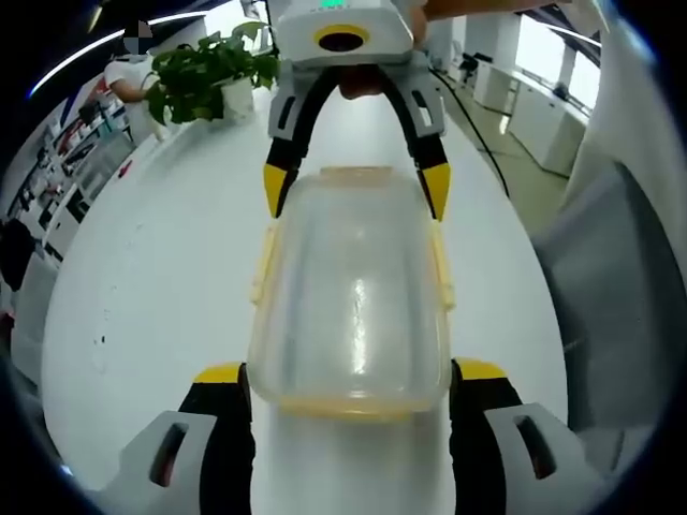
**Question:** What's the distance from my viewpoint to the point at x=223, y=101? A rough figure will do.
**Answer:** Approx. 38 cm.

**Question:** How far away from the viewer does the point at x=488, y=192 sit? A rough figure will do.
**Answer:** Approx. 27 cm.

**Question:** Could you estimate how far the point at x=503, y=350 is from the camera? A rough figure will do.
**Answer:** Approx. 16 cm.

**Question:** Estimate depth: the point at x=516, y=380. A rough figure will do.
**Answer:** Approx. 14 cm.

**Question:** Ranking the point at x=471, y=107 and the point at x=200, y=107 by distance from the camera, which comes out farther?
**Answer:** The point at x=471, y=107.

